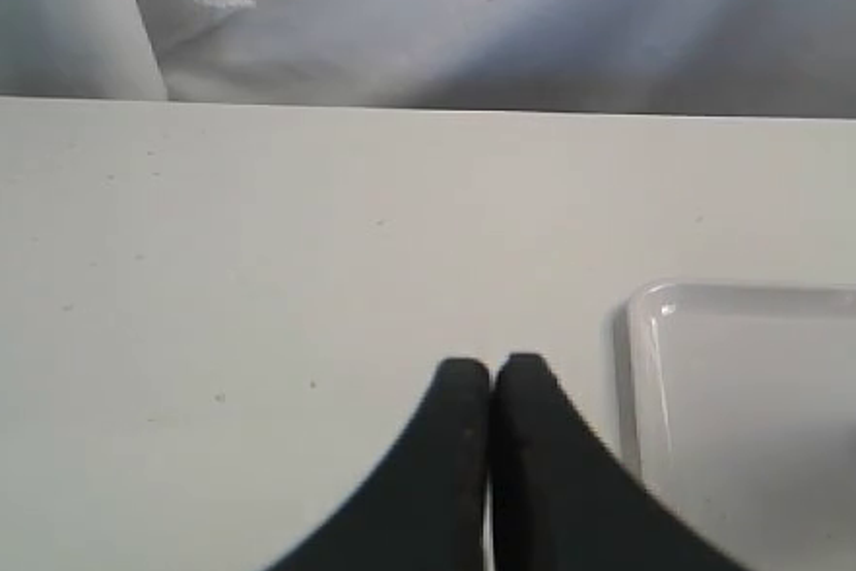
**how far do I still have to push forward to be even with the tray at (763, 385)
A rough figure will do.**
About 0.29 m.

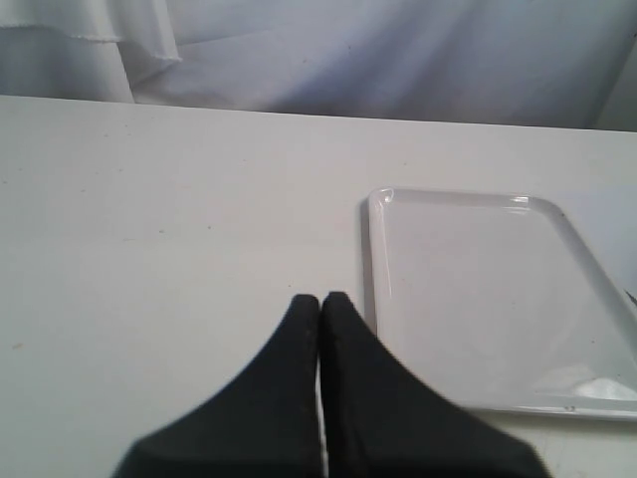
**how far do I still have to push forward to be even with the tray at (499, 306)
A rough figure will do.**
About 0.23 m.

